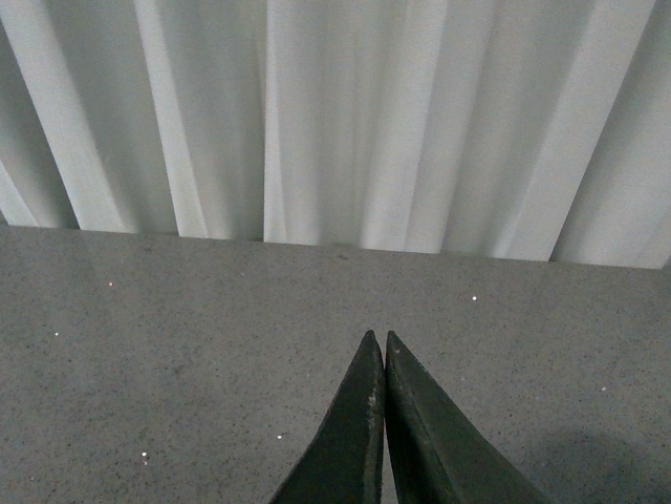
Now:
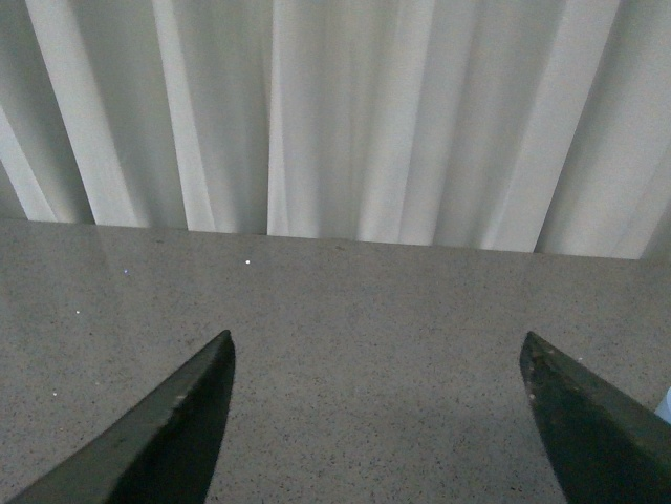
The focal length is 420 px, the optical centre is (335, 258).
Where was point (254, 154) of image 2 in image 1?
[248, 156]
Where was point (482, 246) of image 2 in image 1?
[495, 254]
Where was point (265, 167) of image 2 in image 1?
[261, 169]
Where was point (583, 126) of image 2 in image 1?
[609, 127]
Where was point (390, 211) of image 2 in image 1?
[396, 217]
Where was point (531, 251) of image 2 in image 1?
[546, 260]
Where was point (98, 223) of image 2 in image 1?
[82, 228]
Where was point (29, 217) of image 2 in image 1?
[9, 222]
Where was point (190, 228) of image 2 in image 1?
[181, 234]
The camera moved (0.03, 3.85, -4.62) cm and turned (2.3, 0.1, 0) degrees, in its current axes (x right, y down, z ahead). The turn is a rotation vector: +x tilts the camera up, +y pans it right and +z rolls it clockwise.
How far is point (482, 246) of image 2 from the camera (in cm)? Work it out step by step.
Match in image 1: (495, 254)
Lens distortion: small
Corrected for the turn = (495, 254) rotated by (-2.3, -0.1, 0) degrees = (494, 271)
Disparity in y = 271 - 246 = 25 px
Pixels from centre = 271 - 258 = 13 px
Depth = (focal length * move down - pixels from centre * move ahead) / disparity = (420 * 3.85 - 13 * (-4.62)) / 25 = (1617 - (-60.06)) / 25 = 1677.06 / 25 = 67.1 cm
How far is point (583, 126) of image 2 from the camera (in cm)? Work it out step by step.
Match in image 1: (609, 127)
Lens distortion: small
Corrected for the turn = (609, 127) rotated by (-2.3, -0.1, 0) degrees = (605, 145)
Disparity in x = 605 - 583 = 22 px
Pixels from centre = 605 - 335 = 270 px
Depth = (focal length * move right - pixels from centre * move ahead) / disparity = (420 * 0.03 - 270 * (-4.62)) / 22 = (12.6 - (-1247.4)) / 22 = 1260 / 22 = 57.3 cm
